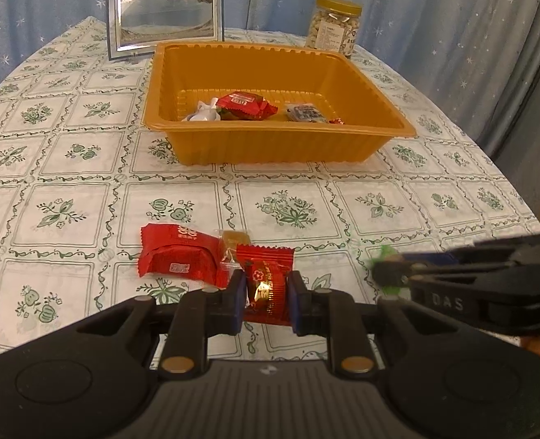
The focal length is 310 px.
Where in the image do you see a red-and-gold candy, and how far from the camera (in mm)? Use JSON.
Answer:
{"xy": [267, 292], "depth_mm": 140}

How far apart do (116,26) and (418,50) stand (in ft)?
2.992

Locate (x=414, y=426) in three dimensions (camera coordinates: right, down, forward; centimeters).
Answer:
(2.6, 3.8, 4.2)

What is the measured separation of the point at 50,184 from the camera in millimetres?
234

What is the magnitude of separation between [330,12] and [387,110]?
306 mm

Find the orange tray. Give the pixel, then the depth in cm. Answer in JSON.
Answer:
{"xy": [276, 142], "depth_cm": 27.5}

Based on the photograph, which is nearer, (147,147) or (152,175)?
(152,175)

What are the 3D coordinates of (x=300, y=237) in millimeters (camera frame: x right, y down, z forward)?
(25, 15, 252)

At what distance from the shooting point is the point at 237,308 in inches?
4.02

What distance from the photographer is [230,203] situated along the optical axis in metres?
0.263

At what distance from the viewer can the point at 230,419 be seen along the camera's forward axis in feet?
0.154

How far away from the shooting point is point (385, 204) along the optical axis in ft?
0.978

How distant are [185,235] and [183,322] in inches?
5.02

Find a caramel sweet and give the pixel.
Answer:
[233, 242]

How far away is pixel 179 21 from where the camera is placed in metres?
0.434

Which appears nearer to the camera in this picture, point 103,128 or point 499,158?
point 103,128

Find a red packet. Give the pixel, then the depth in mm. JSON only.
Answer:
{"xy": [177, 256], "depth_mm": 192}

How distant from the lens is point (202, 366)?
6.2 cm

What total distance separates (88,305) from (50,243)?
66mm

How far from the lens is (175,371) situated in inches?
2.34

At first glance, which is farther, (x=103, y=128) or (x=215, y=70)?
(x=215, y=70)
